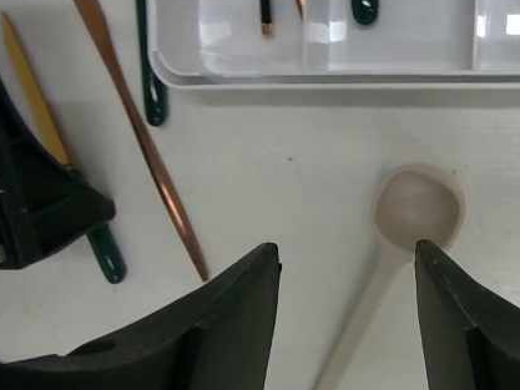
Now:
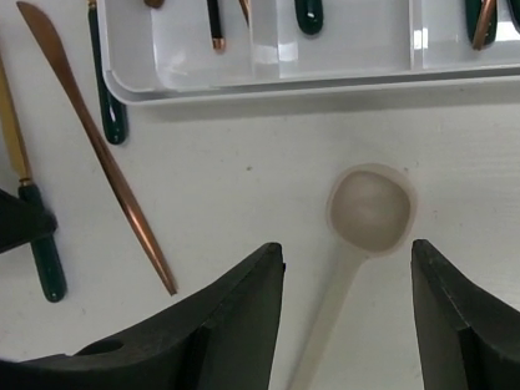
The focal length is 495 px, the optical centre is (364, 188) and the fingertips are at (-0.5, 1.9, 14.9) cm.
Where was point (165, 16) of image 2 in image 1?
out of view
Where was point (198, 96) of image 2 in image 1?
[244, 84]
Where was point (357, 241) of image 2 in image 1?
[399, 241]
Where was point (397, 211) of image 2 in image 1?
[443, 214]
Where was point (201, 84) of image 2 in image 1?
[247, 70]
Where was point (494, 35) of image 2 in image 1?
out of view
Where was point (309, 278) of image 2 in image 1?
[345, 276]
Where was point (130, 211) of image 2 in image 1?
[166, 193]
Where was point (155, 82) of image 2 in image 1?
[200, 66]
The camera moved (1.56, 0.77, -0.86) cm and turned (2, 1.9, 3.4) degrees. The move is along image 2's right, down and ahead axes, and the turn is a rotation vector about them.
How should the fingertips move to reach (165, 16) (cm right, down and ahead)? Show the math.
Same point in image 1: out of view, so can't triangulate
Depth by eye ≈ 28.6 cm
Right of the camera = (x - centre x) × depth / focal length = (165 - 364) × 28.6 / 495 = -11.5 cm
Down from the camera = (y - centre y) × depth / focal length = (16 - 188) × 28.6 / 495 = -9.9 cm
From the fingertips = (right, down, depth) - fingertips = (-11.5, -9.9, 28.6) - (-0.5, 1.9, 14.9) = (-11.0, -11.8, 13.7) cm
Would the fingertips close on that exact spot? no
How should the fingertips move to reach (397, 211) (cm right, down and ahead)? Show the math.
Same point in image 1: (443, 214)
Lens distortion: small
Corrected for the turn = (443, 214) rotated by (-2, -1.9, -3.4) degrees = (428, 227)
Parallax in x = 428 - 397 = 31 px
Pixels from centre = 428 - 364 = 64 px
Depth = (focal length × move right - pixels from centre × move ahead) / parallax = (495 × 1.56 - 64 × (-0.86)) / 31 = (772.2 - (-55.04)) / 31 = 827.24 / 31 = 26.7 cm
Right of the camera = (x - centre x) × depth / focal length = (397 - 364) × 26.7 / 495 = 1.8 cm
Down from the camera = (y - centre y) × depth / focal length = (211 - 188) × 26.7 / 495 = 1.2 cm
From the fingertips = (right, down, depth) - fingertips = (1.8, 1.2, 26.7) - (-0.5, 1.9, 14.9) = (2.3, -0.7, 11.8) cm
Would the fingertips close on that exact spot? no
